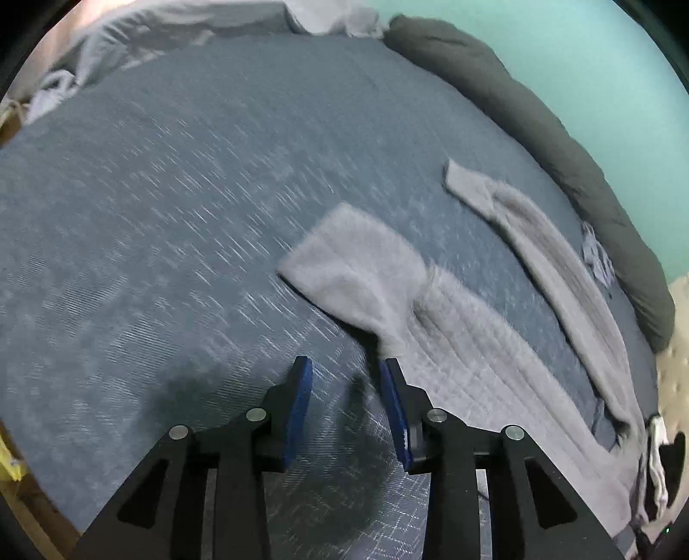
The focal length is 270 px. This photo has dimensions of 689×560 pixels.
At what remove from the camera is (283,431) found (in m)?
0.07

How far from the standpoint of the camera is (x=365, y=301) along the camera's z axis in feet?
0.52

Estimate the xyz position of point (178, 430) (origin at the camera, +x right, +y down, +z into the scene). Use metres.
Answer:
(-0.054, 0.042, 0.065)

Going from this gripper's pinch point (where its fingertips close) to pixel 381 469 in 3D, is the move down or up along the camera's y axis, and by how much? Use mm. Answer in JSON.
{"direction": "down", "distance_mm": 65}

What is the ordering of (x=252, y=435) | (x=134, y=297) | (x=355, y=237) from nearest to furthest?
(x=252, y=435)
(x=134, y=297)
(x=355, y=237)

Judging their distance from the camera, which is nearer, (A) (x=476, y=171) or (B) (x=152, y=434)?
(B) (x=152, y=434)

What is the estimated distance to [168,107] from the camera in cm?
18.2

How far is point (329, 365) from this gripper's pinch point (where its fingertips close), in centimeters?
2.3

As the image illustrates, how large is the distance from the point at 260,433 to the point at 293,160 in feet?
0.68

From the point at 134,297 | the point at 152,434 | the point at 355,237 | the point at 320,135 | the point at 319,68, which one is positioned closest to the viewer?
the point at 152,434

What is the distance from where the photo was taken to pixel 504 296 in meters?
0.24

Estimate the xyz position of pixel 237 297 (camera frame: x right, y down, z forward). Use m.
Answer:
(-0.064, -0.001, 0.145)

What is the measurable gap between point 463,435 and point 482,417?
12.6cm

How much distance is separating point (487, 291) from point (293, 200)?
19.0 cm

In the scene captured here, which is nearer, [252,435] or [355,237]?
[252,435]

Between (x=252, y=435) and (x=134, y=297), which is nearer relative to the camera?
(x=252, y=435)

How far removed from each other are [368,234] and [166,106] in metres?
0.27

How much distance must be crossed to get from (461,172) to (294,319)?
0.978 feet

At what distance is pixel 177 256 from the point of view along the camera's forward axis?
138mm

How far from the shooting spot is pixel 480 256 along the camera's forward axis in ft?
0.82

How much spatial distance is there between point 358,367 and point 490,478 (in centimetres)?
10.3

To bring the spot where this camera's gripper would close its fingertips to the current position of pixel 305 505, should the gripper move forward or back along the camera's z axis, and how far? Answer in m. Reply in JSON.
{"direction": "back", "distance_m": 0.020}

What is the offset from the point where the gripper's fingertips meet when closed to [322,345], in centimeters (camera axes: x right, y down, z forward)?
(-1.5, -0.7, 2.2)

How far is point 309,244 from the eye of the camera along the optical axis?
17.2cm

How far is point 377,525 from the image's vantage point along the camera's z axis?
11.7cm

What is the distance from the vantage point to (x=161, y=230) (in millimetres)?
140

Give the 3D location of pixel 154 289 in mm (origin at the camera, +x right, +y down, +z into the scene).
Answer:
(-113, -5, 126)
